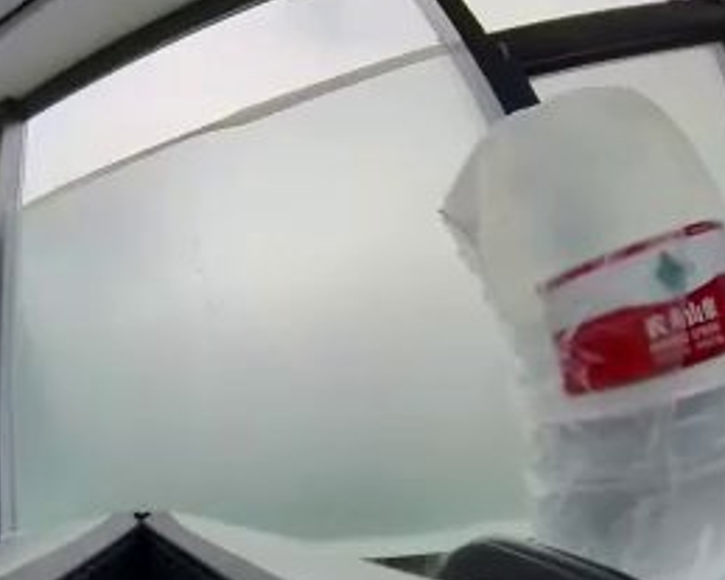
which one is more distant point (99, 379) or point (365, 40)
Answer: point (365, 40)
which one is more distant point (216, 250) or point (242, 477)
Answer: point (216, 250)
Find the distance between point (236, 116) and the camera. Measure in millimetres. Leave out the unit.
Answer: 1182
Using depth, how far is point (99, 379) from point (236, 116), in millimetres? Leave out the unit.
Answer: 882
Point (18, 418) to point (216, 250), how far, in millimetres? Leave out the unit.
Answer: 859
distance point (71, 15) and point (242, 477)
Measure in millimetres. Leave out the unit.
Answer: 1611
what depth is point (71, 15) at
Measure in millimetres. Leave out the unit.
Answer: 1103
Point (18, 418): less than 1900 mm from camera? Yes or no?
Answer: yes
